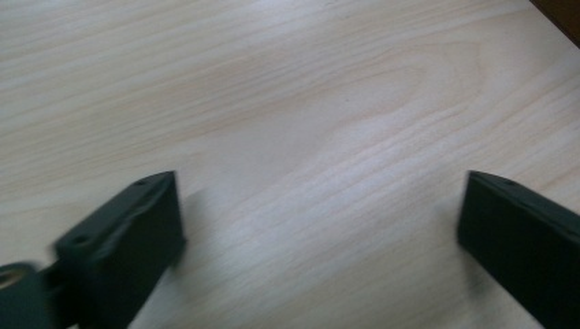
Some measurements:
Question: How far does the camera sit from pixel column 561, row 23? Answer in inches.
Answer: 5.2

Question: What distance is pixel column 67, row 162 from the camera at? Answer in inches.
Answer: 4.3

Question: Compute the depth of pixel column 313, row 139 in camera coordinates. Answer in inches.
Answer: 4.5

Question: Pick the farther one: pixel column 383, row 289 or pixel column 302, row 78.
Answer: pixel column 302, row 78

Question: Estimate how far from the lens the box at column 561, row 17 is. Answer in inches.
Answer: 5.2

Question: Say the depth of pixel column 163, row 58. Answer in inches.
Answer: 5.0

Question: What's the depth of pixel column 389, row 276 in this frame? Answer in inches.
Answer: 3.7

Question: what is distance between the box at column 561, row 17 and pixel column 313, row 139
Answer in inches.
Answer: 4.9

